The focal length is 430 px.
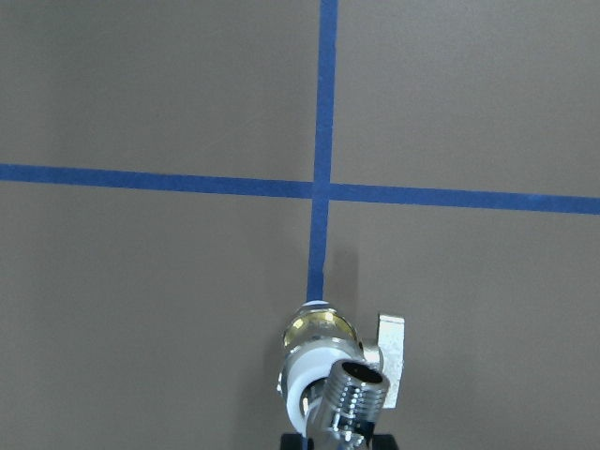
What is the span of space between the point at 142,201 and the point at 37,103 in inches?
3.31

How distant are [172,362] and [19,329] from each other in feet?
0.319

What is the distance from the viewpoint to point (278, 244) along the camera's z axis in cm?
26.1

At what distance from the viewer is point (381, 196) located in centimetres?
25.8

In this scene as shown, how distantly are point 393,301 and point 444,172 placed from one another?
83 millimetres

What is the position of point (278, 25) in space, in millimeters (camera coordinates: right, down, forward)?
(-12, -115, 250)

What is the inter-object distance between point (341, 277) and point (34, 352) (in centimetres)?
19.6

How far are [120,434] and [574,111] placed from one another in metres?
0.337

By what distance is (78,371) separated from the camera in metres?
0.270

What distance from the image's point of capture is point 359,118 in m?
0.255

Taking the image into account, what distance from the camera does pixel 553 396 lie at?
10.49 inches

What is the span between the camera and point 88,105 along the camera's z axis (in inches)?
10.09

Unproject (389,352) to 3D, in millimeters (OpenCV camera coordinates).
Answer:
(44, 62, 211)

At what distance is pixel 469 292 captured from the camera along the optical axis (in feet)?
0.860

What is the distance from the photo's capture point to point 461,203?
25.8cm

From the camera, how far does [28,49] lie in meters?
0.254

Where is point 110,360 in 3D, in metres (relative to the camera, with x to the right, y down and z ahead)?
(-0.117, 0.084, 0.269)

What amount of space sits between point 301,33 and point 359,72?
40mm
